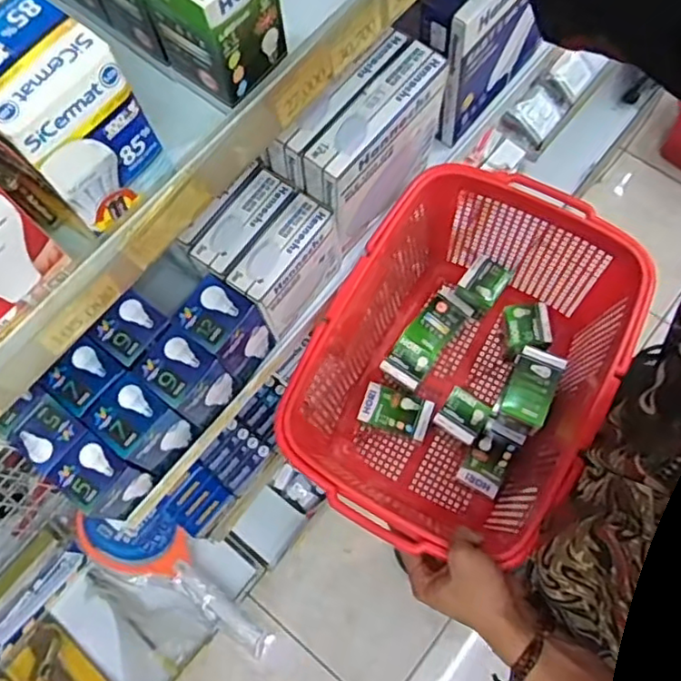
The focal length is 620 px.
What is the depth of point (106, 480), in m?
0.576
